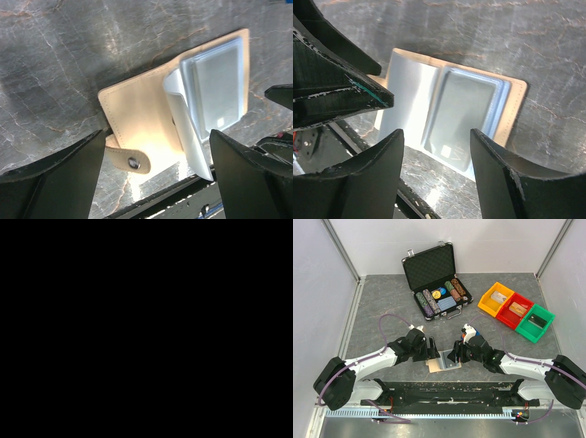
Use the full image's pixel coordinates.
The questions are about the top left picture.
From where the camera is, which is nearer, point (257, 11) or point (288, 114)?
point (257, 11)

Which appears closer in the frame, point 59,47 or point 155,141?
point 59,47

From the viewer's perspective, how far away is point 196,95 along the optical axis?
183mm

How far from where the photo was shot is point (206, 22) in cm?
17.0

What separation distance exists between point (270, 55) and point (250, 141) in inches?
4.89

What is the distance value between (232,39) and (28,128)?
187 mm

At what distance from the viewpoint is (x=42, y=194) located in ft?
0.233

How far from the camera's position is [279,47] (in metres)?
0.228

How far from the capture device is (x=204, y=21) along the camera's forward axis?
0.554 ft

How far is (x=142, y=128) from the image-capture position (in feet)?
0.570

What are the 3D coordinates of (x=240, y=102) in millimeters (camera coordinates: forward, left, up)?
(216, -105, 8)

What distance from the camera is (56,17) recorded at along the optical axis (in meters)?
0.123

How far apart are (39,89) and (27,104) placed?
1.3 cm

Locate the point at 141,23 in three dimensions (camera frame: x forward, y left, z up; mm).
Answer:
(146, 4, 64)

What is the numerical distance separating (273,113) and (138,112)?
225 millimetres

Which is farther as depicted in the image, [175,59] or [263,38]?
[263,38]

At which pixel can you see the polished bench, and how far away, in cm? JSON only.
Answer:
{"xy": [31, 45], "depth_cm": 12.3}

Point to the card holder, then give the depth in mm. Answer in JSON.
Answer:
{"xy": [136, 109], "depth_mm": 164}

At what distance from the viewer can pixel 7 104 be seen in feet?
0.426
